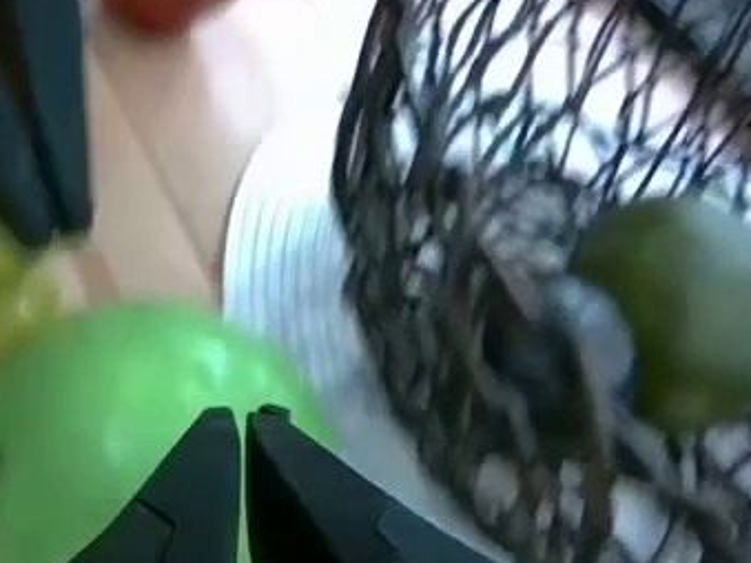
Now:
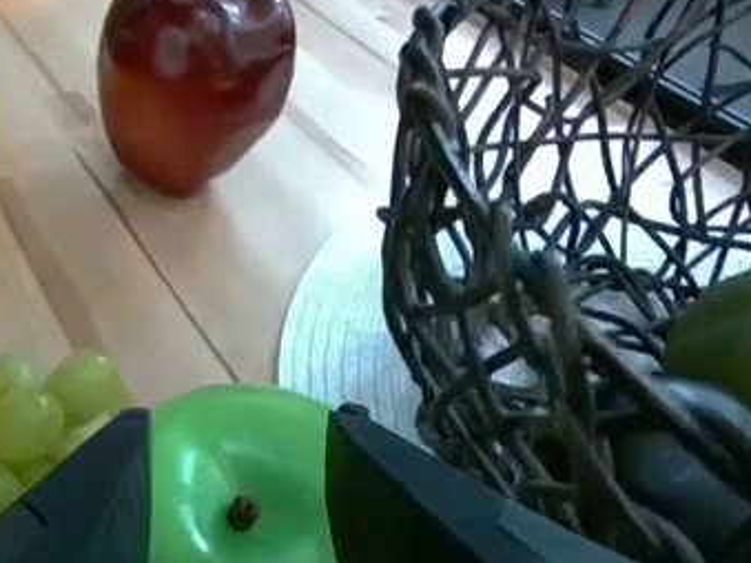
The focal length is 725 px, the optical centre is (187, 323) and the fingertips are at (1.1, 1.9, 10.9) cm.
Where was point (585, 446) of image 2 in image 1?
[461, 332]
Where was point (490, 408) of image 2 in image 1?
[400, 288]
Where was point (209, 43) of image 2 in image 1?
out of view
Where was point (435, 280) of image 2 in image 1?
[377, 170]
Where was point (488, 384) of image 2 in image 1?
[404, 268]
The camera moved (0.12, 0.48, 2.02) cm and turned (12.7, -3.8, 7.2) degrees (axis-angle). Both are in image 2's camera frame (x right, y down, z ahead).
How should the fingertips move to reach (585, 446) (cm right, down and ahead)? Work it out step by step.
Match in image 1: (461, 332)
Lens distortion: small
Corrected for the turn = (461, 332) rotated by (-12.7, 3.8, -7.2) degrees = (534, 458)
Parallax in x = 534 - 585 = -51 px
Pixels from centre = 534 - 187 = 347 px
Depth = (focal length × move right - pixels from centre × move ahead) / parallax = (725 × 0.12 - 347 × 2.02) / (-51) = (87 - 700.94) / (-51) = -613.94 / (-51) = 12.0 cm
Right of the camera = (x - centre x) × depth / focal length = (585 - 187) × 12.0 / 725 = 6.6 cm
Down from the camera = (y - centre y) × depth / focal length = (446 - 323) × 12.0 / 725 = 2.0 cm
From the fingertips = (right, down, depth) - fingertips = (6.6, 2.0, 12.0) - (1.1, 1.9, 10.9) = (5.5, 0.1, 1.1) cm
Between the fingers? no
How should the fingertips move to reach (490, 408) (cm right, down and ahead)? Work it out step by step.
Match in image 1: (400, 288)
Lens distortion: small
Corrected for the turn = (400, 288) rotated by (-12.7, 3.8, -7.2) degrees = (460, 420)
Parallax in x = 460 - 490 = -30 px
Pixels from centre = 460 - 187 = 273 px
Depth = (focal length × move right - pixels from centre × move ahead) / parallax = (725 × 0.12 - 273 × 2.02) / (-30) = (87 - 551.46) / (-30) = -464.46 / (-30) = 15.5 cm
Right of the camera = (x - centre x) × depth / focal length = (490 - 187) × 15.5 / 725 = 6.5 cm
Down from the camera = (y - centre y) × depth / focal length = (408 - 323) × 15.5 / 725 = 1.8 cm
From the fingertips = (right, down, depth) - fingertips = (6.5, 1.8, 15.5) - (1.1, 1.9, 10.9) = (5.4, -0.1, 4.6) cm
Between the fingers? no
